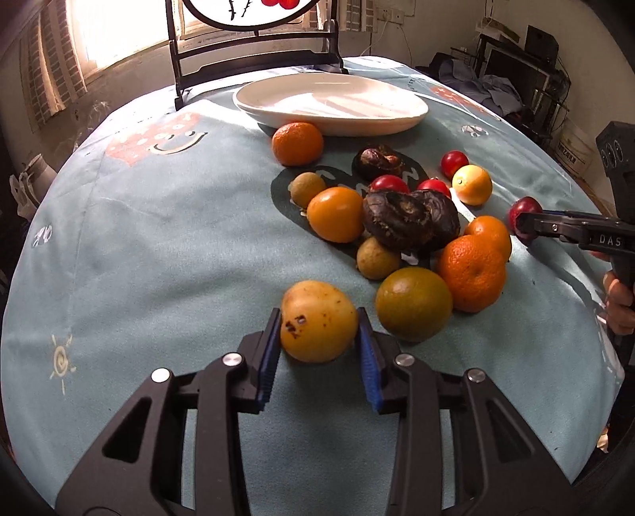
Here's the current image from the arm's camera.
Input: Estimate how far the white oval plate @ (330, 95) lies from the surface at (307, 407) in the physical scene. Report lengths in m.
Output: approx 0.395 m
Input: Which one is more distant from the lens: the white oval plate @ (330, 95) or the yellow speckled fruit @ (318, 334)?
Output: Probably the white oval plate.
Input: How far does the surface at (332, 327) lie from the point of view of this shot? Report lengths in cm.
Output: It's roughly 9.5 cm from the lens.
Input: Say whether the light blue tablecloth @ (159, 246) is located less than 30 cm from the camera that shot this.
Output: yes
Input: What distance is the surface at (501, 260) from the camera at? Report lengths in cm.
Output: Depth: 11.0 cm.
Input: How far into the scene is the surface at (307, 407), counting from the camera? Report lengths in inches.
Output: Estimated at 4.0 in.
